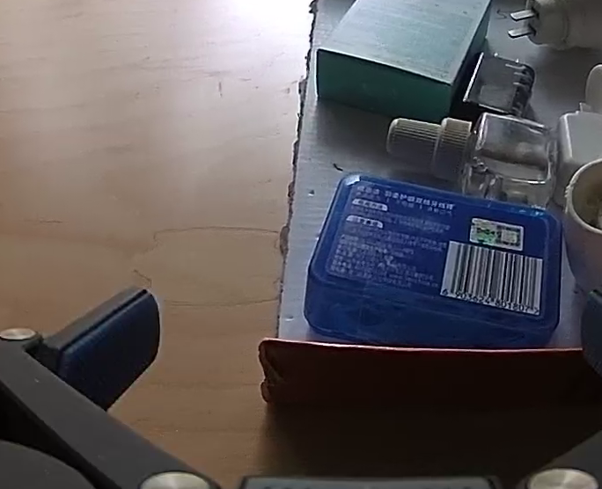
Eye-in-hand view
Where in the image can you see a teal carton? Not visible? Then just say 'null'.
[406, 36]
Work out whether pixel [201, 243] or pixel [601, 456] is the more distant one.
Pixel [201, 243] is more distant.
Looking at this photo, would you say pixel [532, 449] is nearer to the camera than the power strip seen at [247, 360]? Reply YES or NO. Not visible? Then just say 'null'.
null
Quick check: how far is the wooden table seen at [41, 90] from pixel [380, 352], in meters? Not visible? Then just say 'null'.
Around 0.253 meters, point to point.
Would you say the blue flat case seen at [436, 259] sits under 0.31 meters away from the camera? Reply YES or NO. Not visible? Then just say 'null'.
YES
